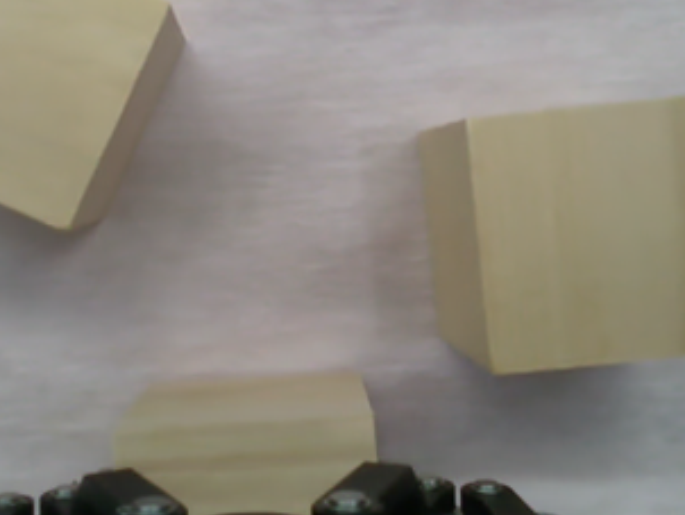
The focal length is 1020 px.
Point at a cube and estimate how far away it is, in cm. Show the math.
Location: (248, 443)
Endpoints: (114, 455), (374, 442)
Size in the image = √((374 - 114)² + (455 - 442)²) = 260 px
Actual size ≈ 5.5 cm
Depth = focal length × actual size / size in the image = 1020 × 5.5 / 260 = 21.6 cm
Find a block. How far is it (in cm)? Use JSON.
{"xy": [17, 57], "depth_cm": 23.4}
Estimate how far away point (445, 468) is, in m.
0.295
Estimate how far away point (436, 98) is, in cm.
29.4
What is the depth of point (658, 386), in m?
0.295
